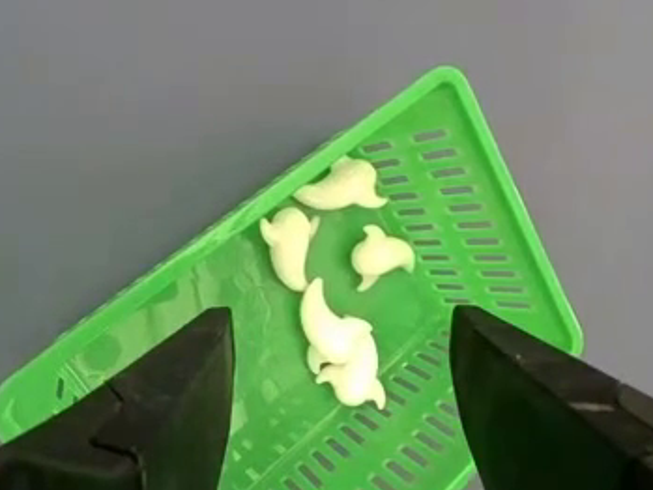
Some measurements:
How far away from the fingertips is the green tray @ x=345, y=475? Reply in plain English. The separation between the fingertips and the green tray @ x=345, y=475 measures 112 mm.
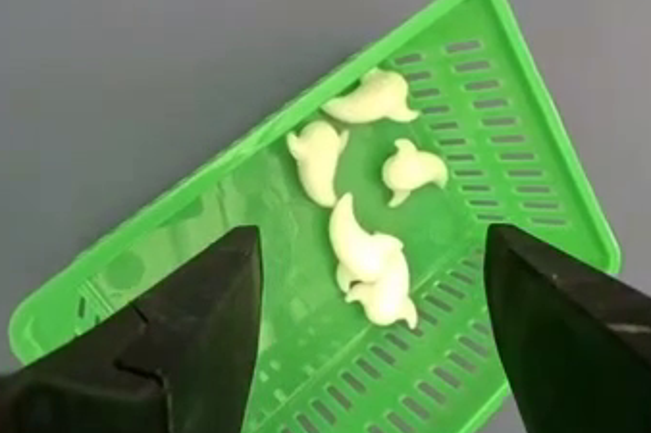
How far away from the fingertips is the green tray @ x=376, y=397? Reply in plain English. The separation between the fingertips and the green tray @ x=376, y=397 measures 111 mm.
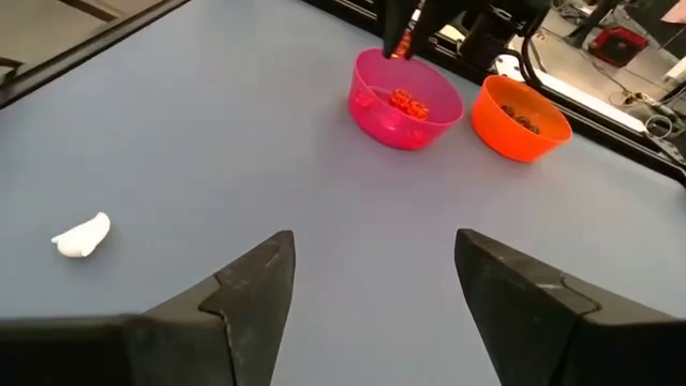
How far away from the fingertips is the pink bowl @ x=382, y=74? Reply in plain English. The separation between the fingertips and the pink bowl @ x=382, y=74 measures 313 mm.
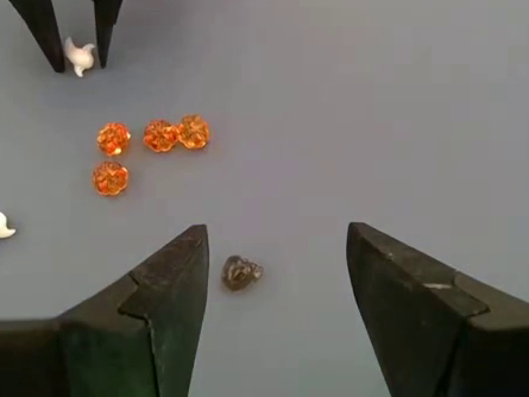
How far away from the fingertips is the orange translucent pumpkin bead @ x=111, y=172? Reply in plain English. The separation between the fingertips and the orange translucent pumpkin bead @ x=111, y=172 measures 176 mm.
